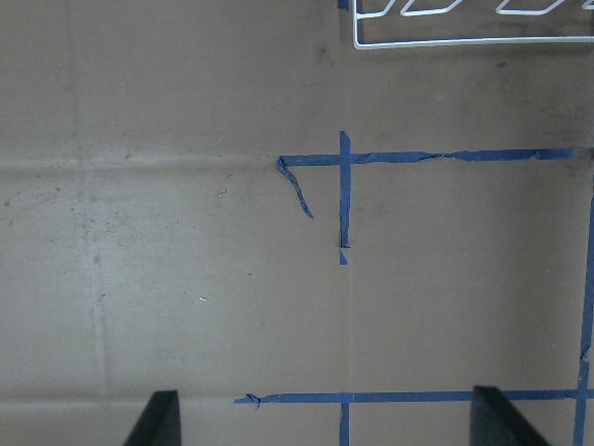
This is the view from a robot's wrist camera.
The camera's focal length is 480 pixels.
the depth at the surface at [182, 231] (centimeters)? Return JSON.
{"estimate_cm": 46.1}

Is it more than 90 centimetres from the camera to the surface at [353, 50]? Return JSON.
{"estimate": false}

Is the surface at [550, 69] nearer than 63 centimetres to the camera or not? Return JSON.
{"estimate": true}

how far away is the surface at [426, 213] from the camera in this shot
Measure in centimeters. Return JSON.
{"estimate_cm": 45.6}

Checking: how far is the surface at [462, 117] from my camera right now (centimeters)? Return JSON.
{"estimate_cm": 44.4}

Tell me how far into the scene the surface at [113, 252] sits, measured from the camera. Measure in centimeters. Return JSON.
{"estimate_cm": 46.5}

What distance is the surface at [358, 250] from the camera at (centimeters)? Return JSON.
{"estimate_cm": 46.2}

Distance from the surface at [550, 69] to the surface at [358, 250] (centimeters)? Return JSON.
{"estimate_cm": 24.1}

